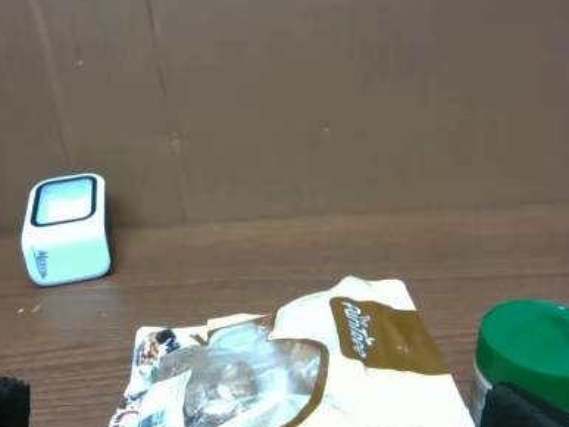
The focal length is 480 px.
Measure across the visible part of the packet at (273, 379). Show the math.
True span ≈ 21.2 cm
Endpoints: (120, 405), (438, 352)
Apparent span = √((438 - 120)² + (405 - 352)²) = 322 px
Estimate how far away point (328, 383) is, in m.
0.267
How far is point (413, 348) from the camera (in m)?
0.298
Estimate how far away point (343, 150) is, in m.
0.591
